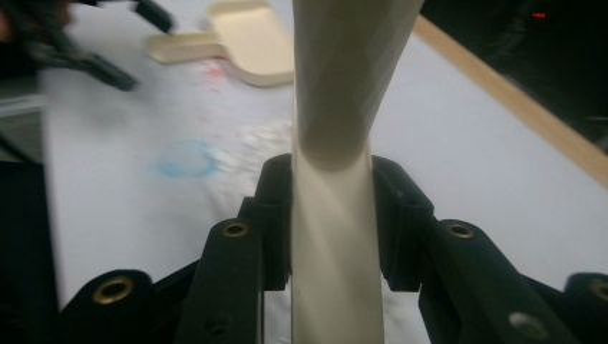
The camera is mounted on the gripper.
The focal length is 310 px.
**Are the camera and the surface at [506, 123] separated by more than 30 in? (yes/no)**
No.

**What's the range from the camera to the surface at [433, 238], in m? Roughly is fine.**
About 0.07 m.

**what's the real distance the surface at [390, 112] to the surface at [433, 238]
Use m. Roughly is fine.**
I get 0.31 m.

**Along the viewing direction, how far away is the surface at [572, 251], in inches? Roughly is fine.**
The surface at [572, 251] sits about 11 in away.

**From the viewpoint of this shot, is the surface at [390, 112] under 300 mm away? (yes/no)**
No.

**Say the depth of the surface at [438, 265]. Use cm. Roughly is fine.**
It's roughly 7 cm from the lens.

